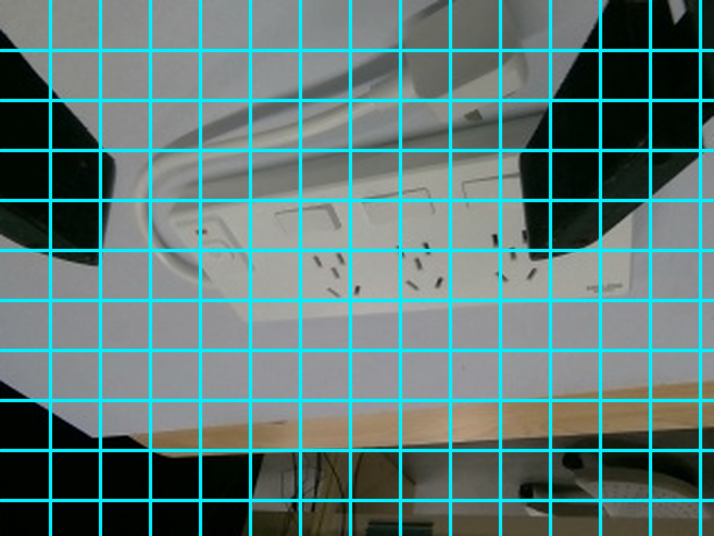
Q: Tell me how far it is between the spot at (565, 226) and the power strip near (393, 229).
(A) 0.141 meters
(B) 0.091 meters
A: A
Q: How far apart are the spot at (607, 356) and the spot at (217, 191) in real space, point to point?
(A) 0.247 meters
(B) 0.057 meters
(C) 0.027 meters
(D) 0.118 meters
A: A
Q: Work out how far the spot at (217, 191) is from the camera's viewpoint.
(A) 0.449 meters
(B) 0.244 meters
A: B
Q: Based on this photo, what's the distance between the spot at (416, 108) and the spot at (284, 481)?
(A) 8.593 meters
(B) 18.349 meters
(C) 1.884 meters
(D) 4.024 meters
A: C
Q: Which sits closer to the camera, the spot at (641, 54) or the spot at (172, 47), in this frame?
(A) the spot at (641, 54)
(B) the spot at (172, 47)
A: A
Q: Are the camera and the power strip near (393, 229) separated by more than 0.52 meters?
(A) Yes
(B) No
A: B
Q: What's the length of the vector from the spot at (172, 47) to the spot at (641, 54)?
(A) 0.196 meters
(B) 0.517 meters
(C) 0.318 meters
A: A
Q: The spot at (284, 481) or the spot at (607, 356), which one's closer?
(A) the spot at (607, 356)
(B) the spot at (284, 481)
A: A
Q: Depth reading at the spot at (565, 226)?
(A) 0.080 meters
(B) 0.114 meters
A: A
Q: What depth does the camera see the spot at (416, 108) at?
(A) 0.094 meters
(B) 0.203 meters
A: B
